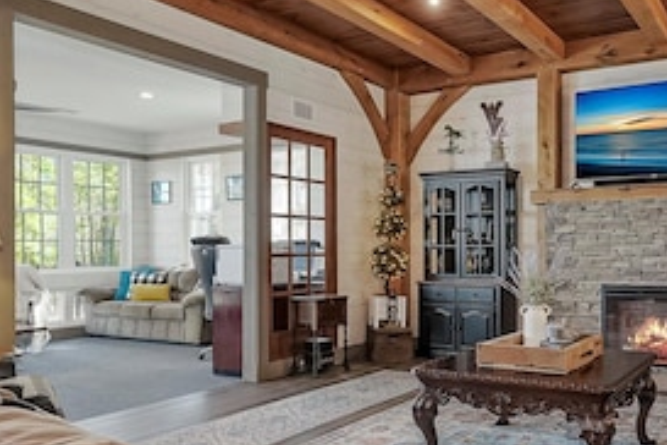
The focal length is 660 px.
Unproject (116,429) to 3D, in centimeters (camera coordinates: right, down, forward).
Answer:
(-120, 120, 416)

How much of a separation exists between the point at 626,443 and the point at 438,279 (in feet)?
10.3

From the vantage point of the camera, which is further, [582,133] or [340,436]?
[582,133]

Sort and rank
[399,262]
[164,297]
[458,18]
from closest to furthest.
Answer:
[458,18] < [399,262] < [164,297]

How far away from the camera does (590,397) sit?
8.20 feet

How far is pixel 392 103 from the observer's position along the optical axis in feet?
21.7

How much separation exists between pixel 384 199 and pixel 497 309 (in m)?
1.56

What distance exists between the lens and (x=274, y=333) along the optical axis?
18.2 ft

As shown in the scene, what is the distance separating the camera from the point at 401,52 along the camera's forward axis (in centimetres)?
612

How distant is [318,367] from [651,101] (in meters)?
3.51

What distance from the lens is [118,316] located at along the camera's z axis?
8429 mm

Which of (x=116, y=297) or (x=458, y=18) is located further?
(x=116, y=297)

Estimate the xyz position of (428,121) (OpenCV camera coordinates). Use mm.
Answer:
(973, -990, 6432)

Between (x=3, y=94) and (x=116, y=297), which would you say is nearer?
(x=3, y=94)

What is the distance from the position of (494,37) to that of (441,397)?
140 inches

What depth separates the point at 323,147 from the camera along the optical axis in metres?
6.05

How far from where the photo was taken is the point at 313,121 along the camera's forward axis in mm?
5898

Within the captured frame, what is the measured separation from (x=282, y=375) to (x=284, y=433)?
5.62 ft

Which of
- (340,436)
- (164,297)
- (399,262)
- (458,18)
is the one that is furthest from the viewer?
(164,297)

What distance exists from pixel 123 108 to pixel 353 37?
12.7 feet

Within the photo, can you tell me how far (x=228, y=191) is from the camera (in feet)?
31.3

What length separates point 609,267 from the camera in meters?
5.13

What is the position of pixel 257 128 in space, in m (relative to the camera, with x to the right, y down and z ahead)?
(-0.53, -0.73, 5.44)
